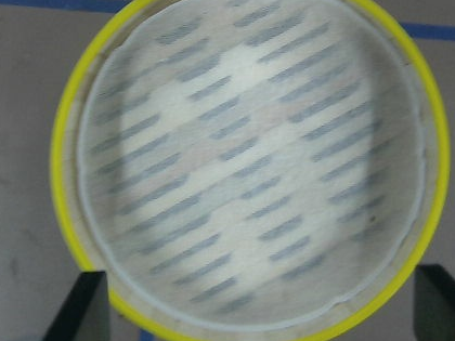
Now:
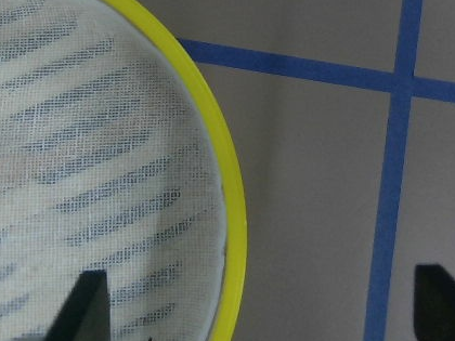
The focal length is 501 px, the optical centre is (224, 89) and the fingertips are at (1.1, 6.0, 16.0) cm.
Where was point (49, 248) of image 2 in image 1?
[302, 163]
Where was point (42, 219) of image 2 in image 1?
[296, 145]
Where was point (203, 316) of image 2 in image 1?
[410, 199]
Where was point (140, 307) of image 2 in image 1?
[364, 198]
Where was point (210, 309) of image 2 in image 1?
[417, 192]
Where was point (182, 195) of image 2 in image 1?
[386, 123]
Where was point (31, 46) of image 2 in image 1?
[278, 31]
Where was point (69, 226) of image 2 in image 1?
[314, 148]
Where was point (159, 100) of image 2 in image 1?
[367, 60]
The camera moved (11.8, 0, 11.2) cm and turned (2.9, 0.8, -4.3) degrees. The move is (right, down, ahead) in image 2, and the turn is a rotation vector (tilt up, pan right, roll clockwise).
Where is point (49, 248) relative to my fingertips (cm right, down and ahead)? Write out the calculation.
Match in image 1: (302, 163)
Lens distortion: small
Without the rotation = (302, 163) rotated by (-2.9, -0.8, 4.3) degrees = (289, 194)
Disparity in x = 289 - 49 = 240 px
Pixels from centre = 289 - 224 = 65 px
Depth = (focal length * move right - pixels from centre * move ahead) / disparity = (501 * 11.8 - 65 * 11.2) / 240 = (5911.8 - 728) / 240 = 5183.8 / 240 = 21.6 cm
Right of the camera = (x - centre x) * depth / focal length = (49 - 224) * 21.6 / 501 = -7.5 cm
Down from the camera = (y - centre y) * depth / focal length = (248 - 89) * 21.6 / 501 = 6.9 cm
From the fingertips = (right, down, depth) - fingertips = (-7.5, 6.9, 21.6) - (1.1, 6.0, 16.0) = (-8.6, 0.9, 5.6) cm
Would closing now pinch that exact spot? no
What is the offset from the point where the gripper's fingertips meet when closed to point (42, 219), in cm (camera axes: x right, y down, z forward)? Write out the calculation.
Match in image 1: (296, 145)
Lens distortion: small
Without the rotation = (296, 145) rotated by (-2.9, -0.8, 4.3) degrees = (284, 176)
Disparity in x = 284 - 42 = 242 px
Pixels from centre = 284 - 224 = 60 px
Depth = (focal length * move right - pixels from centre * move ahead) / disparity = (501 * 11.8 - 60 * 11.2) / 242 = (5911.8 - 672) / 242 = 5239.8 / 242 = 21.7 cm
Right of the camera = (x - centre x) * depth / focal length = (42 - 224) * 21.7 / 501 = -7.9 cm
Down from the camera = (y - centre y) * depth / focal length = (219 - 89) * 21.7 / 501 = 5.6 cm
From the fingertips = (right, down, depth) - fingertips = (-7.9, 5.6, 21.7) - (1.1, 6.0, 16.0) = (-9.0, -0.4, 5.7) cm
Would closing now pinch that exact spot? no
